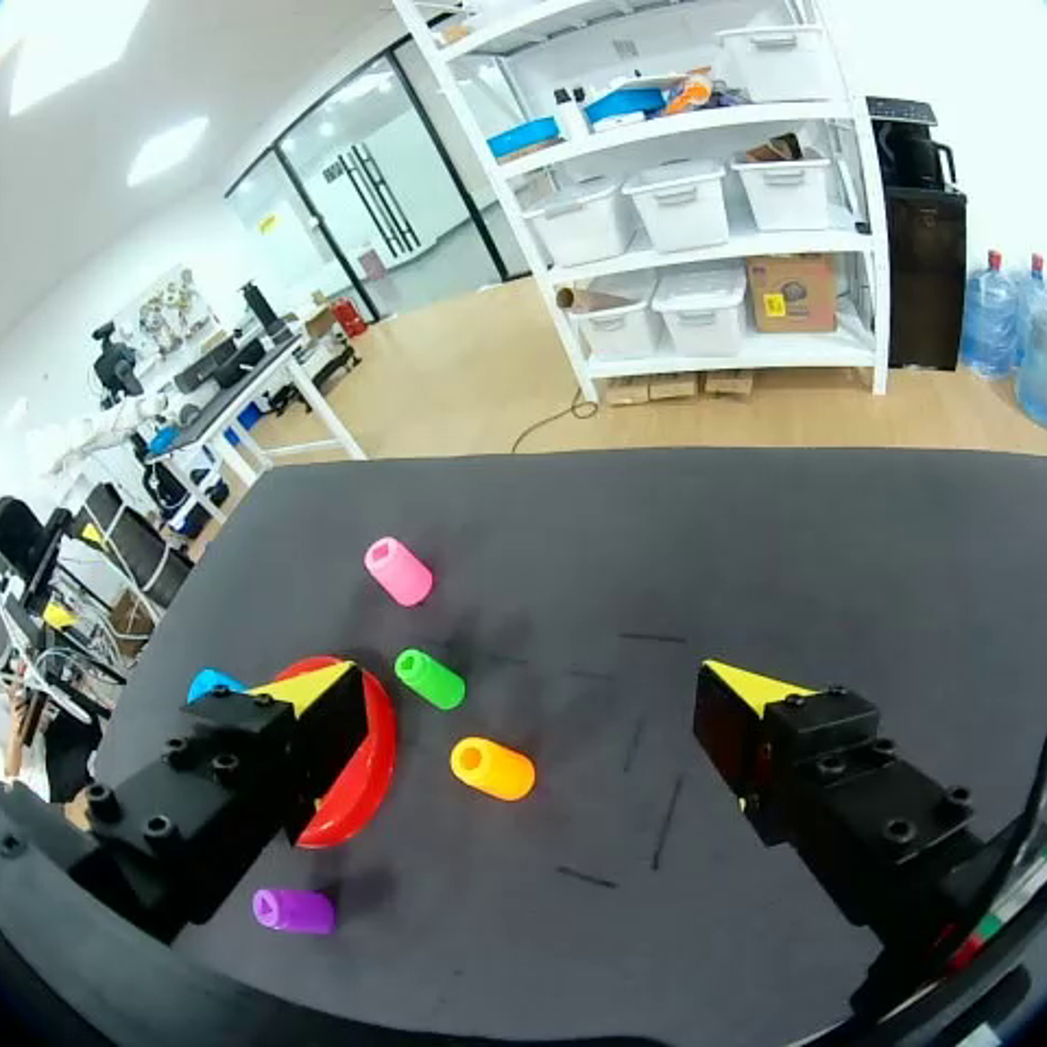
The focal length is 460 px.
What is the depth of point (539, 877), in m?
0.210
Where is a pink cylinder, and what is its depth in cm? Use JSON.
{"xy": [389, 561], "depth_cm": 36.6}
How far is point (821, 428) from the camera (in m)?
1.252
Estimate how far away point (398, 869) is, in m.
0.234
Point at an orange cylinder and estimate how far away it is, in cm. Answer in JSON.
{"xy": [491, 768], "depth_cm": 22.4}
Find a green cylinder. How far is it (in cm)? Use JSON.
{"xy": [424, 675], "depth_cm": 28.6}
